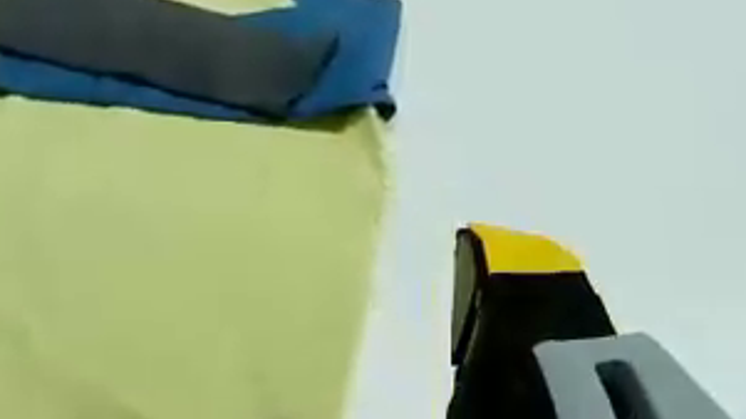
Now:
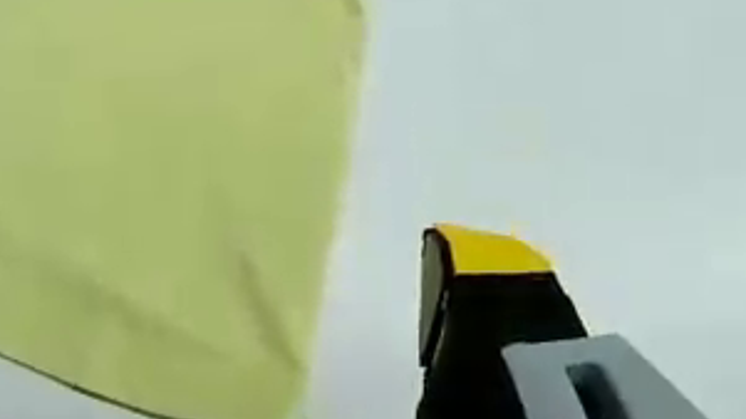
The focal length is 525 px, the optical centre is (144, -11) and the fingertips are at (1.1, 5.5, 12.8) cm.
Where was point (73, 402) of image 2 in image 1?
out of view
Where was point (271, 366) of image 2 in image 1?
out of view
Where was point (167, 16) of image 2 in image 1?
[201, 164]
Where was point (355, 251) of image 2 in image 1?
[372, 384]
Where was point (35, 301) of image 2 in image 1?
[62, 415]
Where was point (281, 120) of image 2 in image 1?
[306, 269]
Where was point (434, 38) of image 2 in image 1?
[449, 191]
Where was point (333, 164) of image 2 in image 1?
[354, 310]
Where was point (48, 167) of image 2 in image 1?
[81, 295]
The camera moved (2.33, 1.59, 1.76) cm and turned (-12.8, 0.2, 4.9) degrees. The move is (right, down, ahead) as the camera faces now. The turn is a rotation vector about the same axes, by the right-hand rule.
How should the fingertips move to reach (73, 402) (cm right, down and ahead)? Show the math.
Same point in image 1: out of view, so can't triangulate
Depth by eye ≈ 14.2 cm
Right of the camera ≈ -2.5 cm
Down from the camera ≈ 14.6 cm
Offset = (right, down, depth) − fingertips = (-2.5, 14.6, 14.2) − (1.1, 5.5, 12.8) = (-3.6, 9.1, 1.4) cm
Would the fingertips close on that exact spot? no
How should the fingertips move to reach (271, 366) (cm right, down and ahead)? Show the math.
Same point in image 1: out of view, so can't triangulate
Depth by eye ≈ 14.0 cm
Right of the camera ≈ 4.3 cm
Down from the camera ≈ 12.7 cm
Offset = (right, down, depth) − fingertips = (4.3, 12.7, 14.0) − (1.1, 5.5, 12.8) = (3.2, 7.2, 1.2) cm
Would the fingertips close on that exact spot? no
